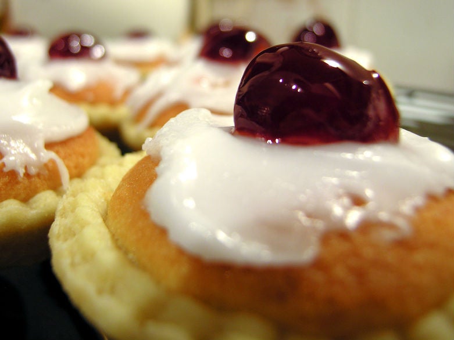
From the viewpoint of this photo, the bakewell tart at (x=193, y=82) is 16.3 centimeters away.
